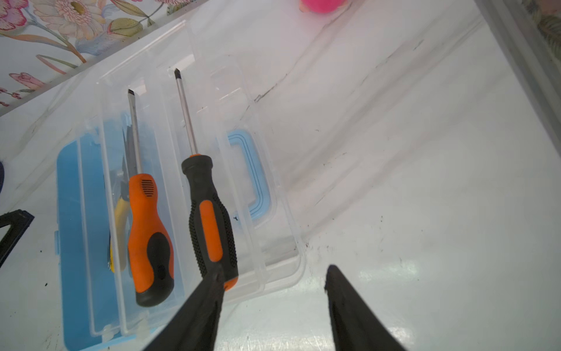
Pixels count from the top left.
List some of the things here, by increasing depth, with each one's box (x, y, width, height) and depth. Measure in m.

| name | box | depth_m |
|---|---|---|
| orange and black screwdriver | [174, 69, 64, 221] | 0.137 |
| orange and black screwdriver | [128, 90, 46, 217] | 0.155 |
| black plastic part | [181, 155, 57, 126] | 0.157 |
| black plastic part | [136, 232, 38, 75] | 0.159 |

